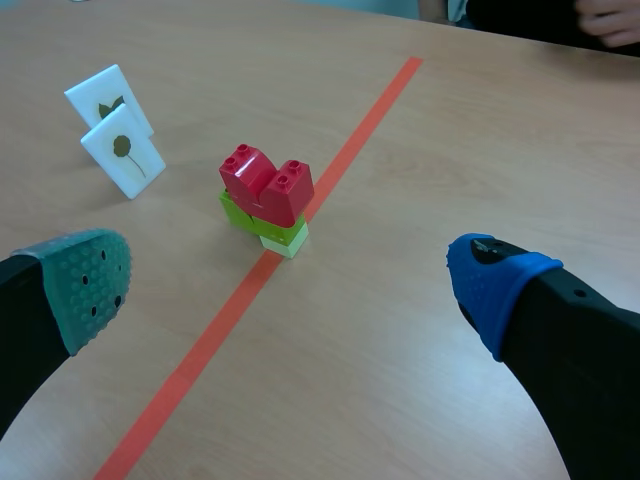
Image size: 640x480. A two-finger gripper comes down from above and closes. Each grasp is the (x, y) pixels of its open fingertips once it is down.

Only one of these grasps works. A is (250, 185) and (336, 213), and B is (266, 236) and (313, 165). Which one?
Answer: B

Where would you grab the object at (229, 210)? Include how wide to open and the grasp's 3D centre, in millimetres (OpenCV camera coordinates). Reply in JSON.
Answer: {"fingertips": [[218, 183], [318, 203]], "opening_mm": 89, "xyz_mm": [-48, -36, 314]}

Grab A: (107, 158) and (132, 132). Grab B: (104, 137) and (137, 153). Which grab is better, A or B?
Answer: B

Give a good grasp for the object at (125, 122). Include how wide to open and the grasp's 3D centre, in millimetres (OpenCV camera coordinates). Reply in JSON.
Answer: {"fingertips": [[88, 174], [148, 118]], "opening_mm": 88, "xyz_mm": [-208, -94, 391]}

